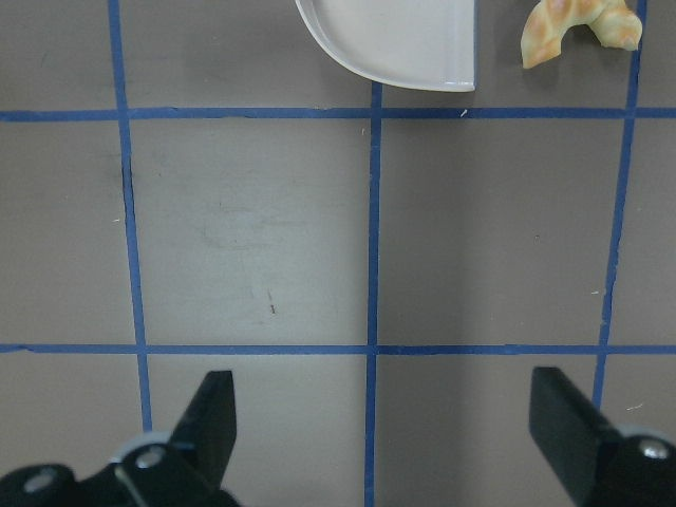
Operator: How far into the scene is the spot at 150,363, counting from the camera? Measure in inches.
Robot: 20
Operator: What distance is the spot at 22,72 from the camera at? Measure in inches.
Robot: 18
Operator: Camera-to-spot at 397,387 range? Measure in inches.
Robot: 20
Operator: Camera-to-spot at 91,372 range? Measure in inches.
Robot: 20
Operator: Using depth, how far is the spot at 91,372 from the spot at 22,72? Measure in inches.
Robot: 12
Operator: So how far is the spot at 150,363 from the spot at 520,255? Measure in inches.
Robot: 15
